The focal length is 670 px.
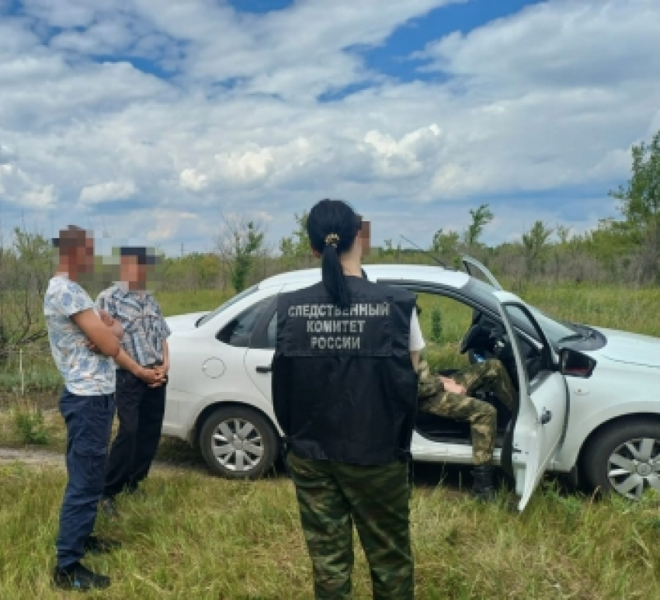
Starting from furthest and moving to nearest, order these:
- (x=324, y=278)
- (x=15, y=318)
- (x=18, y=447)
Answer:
1. (x=15, y=318)
2. (x=18, y=447)
3. (x=324, y=278)

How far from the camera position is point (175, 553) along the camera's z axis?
3.66m

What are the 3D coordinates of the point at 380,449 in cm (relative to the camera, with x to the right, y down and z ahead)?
(17, 52, 234)

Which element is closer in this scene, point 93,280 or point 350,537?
point 350,537

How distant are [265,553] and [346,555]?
3.93ft

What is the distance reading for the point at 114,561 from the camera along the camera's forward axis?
3.59 metres

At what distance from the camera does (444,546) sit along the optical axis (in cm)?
347

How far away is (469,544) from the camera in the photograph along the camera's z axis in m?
3.53

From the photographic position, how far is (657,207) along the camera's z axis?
1516 inches

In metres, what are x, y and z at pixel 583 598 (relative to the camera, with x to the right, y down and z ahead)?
(1.17, 1.38, 3.12)

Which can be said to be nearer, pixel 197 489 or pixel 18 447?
pixel 197 489

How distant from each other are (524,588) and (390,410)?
140cm

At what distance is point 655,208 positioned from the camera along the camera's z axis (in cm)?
3859

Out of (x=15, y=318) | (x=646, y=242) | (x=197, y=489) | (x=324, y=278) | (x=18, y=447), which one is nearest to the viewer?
(x=324, y=278)

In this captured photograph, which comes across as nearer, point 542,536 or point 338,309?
point 338,309

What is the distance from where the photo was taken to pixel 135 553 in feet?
12.0

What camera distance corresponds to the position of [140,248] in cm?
393

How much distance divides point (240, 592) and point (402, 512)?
1.24 metres

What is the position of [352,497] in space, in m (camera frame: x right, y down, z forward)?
(0.08, 0.71, 2.43)

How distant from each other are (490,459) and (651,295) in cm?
1515

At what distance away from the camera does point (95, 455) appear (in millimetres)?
3398

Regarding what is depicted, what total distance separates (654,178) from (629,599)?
39.9 metres

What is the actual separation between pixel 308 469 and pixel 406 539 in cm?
45
